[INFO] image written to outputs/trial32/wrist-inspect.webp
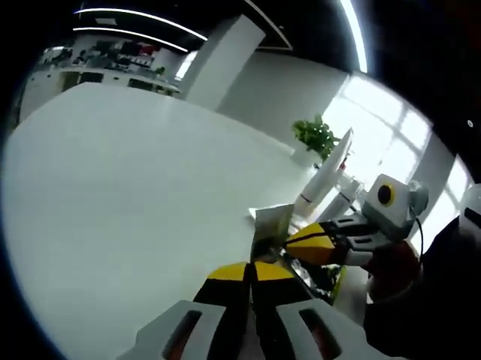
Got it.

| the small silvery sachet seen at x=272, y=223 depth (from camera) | 13 centimeters. |
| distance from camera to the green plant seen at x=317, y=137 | 94 centimeters. |
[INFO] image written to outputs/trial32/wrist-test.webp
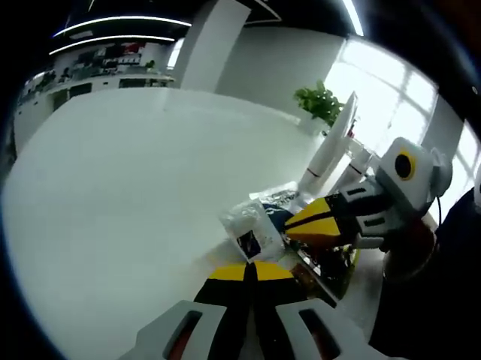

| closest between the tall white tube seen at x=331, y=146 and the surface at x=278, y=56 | The tall white tube seen at x=331, y=146. |
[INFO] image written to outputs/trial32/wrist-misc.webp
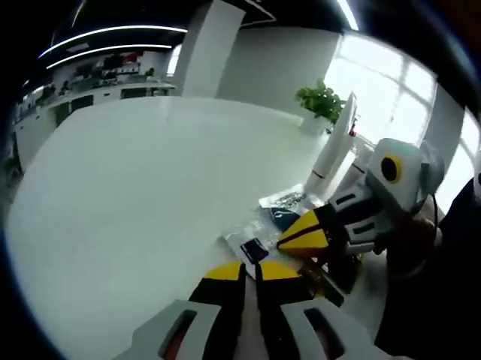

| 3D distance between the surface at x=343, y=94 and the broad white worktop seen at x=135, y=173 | 269 centimeters. |
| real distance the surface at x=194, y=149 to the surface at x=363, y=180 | 28 centimeters. |
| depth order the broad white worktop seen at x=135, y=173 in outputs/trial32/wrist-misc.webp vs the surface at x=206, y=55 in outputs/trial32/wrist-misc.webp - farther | The surface at x=206, y=55 in outputs/trial32/wrist-misc.webp. |
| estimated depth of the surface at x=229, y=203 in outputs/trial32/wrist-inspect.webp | 21 centimeters. |
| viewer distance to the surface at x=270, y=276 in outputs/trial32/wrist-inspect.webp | 8 centimeters. |
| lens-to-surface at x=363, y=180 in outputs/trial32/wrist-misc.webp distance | 16 centimeters. |
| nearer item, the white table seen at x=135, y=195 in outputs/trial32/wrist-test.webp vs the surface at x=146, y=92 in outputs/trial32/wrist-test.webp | The white table seen at x=135, y=195 in outputs/trial32/wrist-test.webp. |
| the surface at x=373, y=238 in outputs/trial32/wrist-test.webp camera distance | 10 centimeters. |
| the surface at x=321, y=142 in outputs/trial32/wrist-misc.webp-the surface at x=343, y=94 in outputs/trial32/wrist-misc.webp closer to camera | The surface at x=321, y=142 in outputs/trial32/wrist-misc.webp. |
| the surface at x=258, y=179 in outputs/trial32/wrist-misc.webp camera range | 26 centimeters. |
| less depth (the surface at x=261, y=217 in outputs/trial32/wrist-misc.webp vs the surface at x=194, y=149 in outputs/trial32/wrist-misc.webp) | The surface at x=261, y=217 in outputs/trial32/wrist-misc.webp. |
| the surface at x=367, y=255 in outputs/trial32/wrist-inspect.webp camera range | 12 centimeters. |
